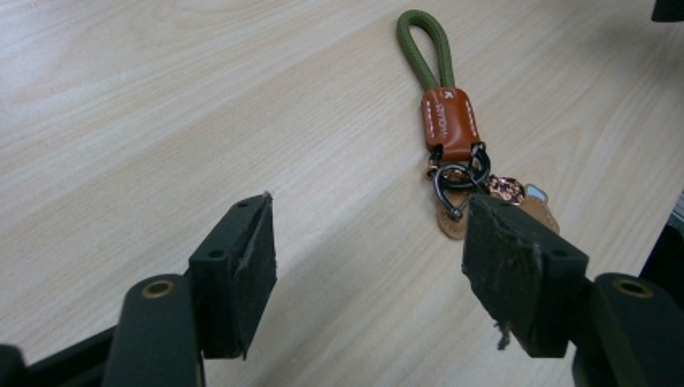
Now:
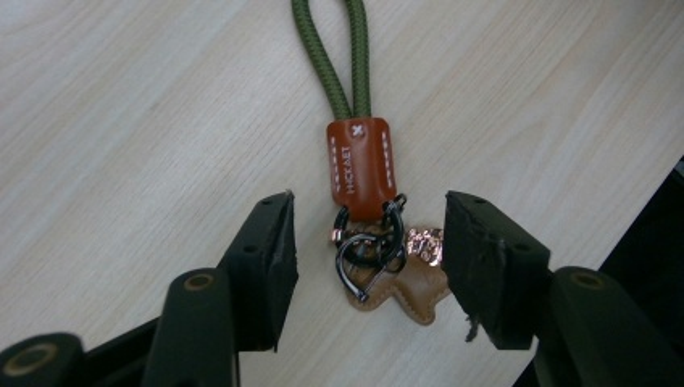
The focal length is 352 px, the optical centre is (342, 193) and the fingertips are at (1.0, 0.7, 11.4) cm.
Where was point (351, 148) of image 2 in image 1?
[444, 105]
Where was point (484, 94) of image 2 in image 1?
[532, 103]
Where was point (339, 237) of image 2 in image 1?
[436, 166]
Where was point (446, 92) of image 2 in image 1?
[504, 97]
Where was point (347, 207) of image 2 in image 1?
[441, 145]
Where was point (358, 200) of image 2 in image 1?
[451, 140]
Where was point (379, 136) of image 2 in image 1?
[464, 103]
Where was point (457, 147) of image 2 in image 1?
[517, 132]
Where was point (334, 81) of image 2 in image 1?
[427, 70]
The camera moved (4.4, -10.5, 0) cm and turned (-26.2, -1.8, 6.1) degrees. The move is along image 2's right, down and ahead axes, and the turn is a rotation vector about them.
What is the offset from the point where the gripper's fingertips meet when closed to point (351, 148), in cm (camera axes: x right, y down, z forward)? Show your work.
Match in image 1: (444, 105)
Lens distortion: small
Without the rotation = (444, 105) rotated by (26.2, 1.8, -6.1) degrees = (464, -123)
Disparity in y = -123 - 148 = -271 px
Pixels from centre = -123 - 193 = -316 px
Depth = (focal length * move down - pixels from centre * move ahead) / disparity = (352 * (-10.5) - (-316) * 0) / (-271) = (-3696 - 0) / (-271) = -3696 / (-271) = 13.6 cm
Right of the camera = (x - centre x) * depth / focal length = (351 - 342) * 13.6 / 352 = 0.3 cm
Down from the camera = (y - centre y) * depth / focal length = (148 - 193) * 13.6 / 352 = -1.7 cm
From the fingertips = (right, down, depth) - fingertips = (0.3, -1.7, 13.6) - (1.0, 0.7, 11.4) = (-0.7, -2.4, 2.2) cm
Between the fingers? no
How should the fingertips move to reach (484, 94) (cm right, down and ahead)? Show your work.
Match in image 1: (532, 103)
Lens distortion: small
Without the rotation = (532, 103) rotated by (26.2, 1.8, -6.1) degrees = (582, -143)
Disparity in y = -143 - 94 = -237 px
Pixels from centre = -143 - 193 = -336 px
Depth = (focal length * move down - pixels from centre * move ahead) / disparity = (352 * (-10.5) - (-336) * 0) / (-237) = (-3696 - 0) / (-237) = -3696 / (-237) = 15.6 cm
Right of the camera ~ 6.4 cm
Down from the camera ~ -4.5 cm
From the fingertips = (right, down, depth) - fingertips = (6.4, -4.5, 15.6) - (1.0, 0.7, 11.4) = (5.4, -5.2, 4.2) cm
Between the fingers? no
